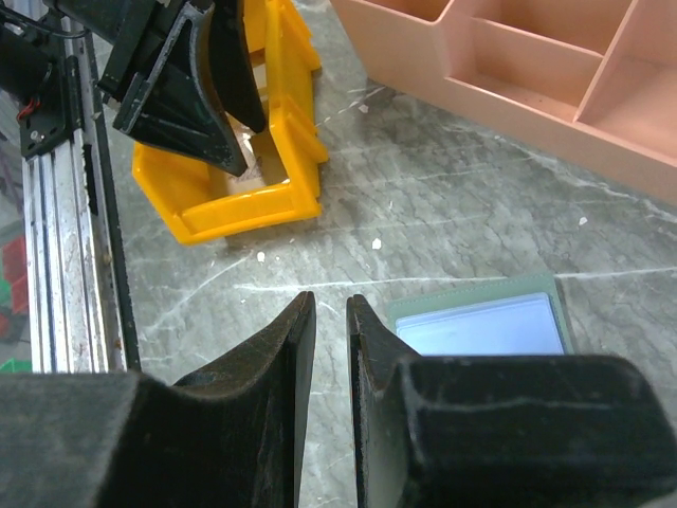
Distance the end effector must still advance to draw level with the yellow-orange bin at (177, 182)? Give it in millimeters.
157
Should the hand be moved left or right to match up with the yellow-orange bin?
left
